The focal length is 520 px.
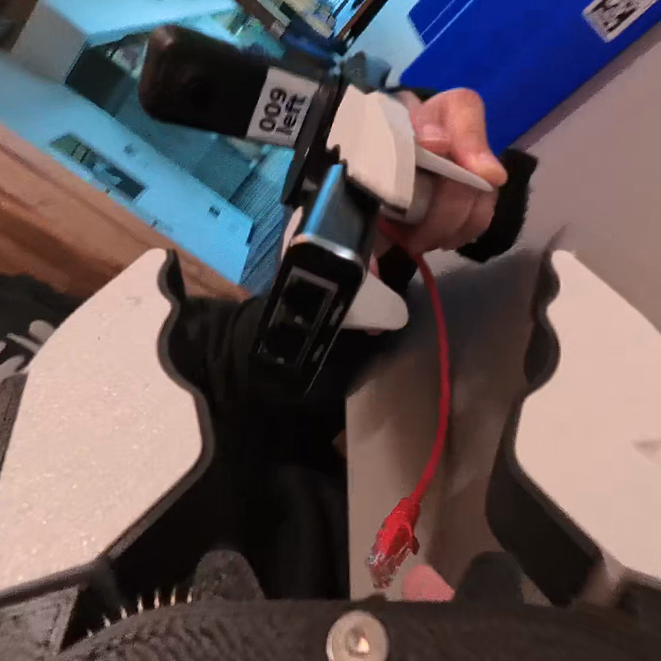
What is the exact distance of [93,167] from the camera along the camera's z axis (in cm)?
467.9

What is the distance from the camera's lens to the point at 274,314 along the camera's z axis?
140 mm

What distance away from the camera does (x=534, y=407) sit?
8.0 cm

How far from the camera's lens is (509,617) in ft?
0.178

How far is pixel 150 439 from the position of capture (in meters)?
0.079

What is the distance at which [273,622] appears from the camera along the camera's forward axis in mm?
55
